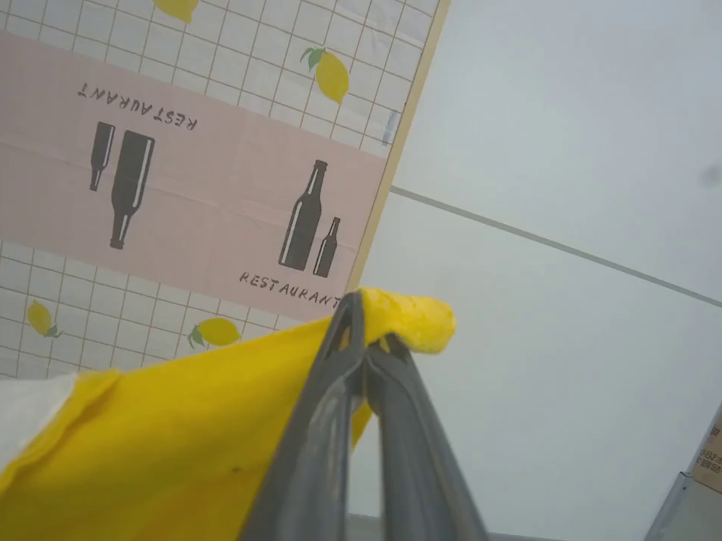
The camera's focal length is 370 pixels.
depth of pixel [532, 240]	81.5 centimetres.
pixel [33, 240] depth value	56.4 centimetres.
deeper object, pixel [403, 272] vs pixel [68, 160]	Pixel [403, 272].
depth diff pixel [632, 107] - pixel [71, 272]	20.2 centimetres.
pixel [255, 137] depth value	59.1 centimetres.
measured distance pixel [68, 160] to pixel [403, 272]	61.9 centimetres.
